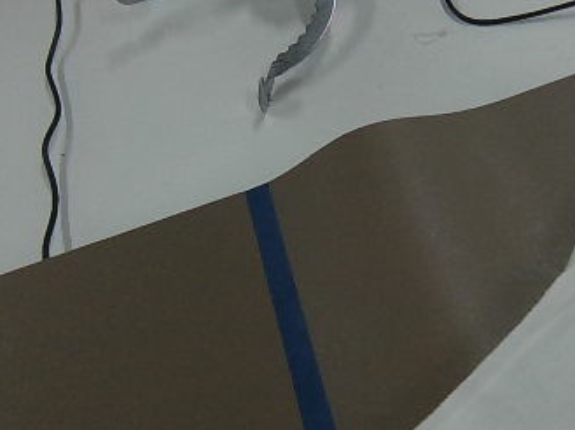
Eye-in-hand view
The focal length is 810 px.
Question: What depth does the camera see the spot at pixel (413, 74) at? Use cm. Number only.
Answer: 50.2

Question: Please report the distance between the lens and the spot at pixel (83, 140). Use cm. Number only.
Answer: 54.5

Question: Could you tell me how far apart the spot at pixel (318, 423) and the spot at pixel (177, 221) really are? Use cm. Number only.
Answer: 11.1

Question: the spot at pixel (177, 221) further from lens than the spot at pixel (318, 423)
Answer: Yep.

Question: i need the depth for the spot at pixel (107, 366)
Use cm. Number only.
Answer: 30.1

